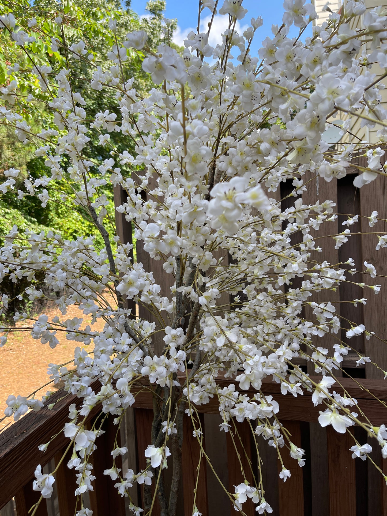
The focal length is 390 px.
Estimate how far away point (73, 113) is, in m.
1.171
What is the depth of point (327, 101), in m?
0.695
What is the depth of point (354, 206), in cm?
174.8
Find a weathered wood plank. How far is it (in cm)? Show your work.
Position in the image: (327, 255)
Opposite edges: (321, 177), (335, 374)
Size in pixels = sqrt((335 - 321)^2 + (374 - 177)^2) = 197 px
True size ≈ 86.0 cm
Distance = focal length * true size / size in pixels = 390 * 86.0 / 197 = 170.3 cm
